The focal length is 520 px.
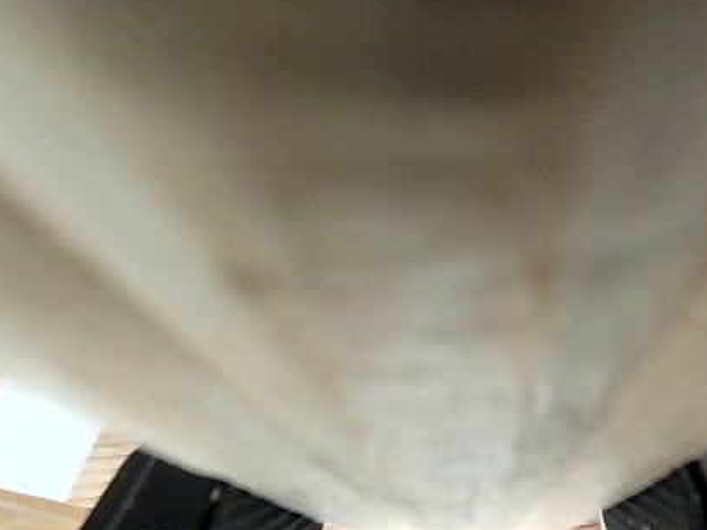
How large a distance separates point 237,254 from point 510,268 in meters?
0.023

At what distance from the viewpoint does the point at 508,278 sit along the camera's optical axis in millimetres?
43

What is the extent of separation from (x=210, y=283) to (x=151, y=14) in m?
0.021

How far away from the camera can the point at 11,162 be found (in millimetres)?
46

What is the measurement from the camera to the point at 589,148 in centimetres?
3.6

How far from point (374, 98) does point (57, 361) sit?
4.1 cm

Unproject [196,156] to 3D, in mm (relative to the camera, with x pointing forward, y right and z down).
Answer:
(43, -12, -8)

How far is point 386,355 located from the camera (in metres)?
0.049

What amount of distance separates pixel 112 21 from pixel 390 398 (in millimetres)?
39

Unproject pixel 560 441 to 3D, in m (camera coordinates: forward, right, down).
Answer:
(0.054, 0.022, 0.019)

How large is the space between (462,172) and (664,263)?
1.8cm

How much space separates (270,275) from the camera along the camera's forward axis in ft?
0.150

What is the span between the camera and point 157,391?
0.057 meters

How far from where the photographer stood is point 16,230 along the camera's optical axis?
4.9cm

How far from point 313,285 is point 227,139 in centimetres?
1.3

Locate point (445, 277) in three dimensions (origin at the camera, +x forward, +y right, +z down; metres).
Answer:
(0.043, 0.008, 0.001)

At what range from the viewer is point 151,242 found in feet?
0.157

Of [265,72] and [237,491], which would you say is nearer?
[265,72]

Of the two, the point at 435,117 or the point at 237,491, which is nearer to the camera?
the point at 435,117

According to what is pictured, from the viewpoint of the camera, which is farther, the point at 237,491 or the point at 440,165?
the point at 237,491

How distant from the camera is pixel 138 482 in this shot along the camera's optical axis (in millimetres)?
62
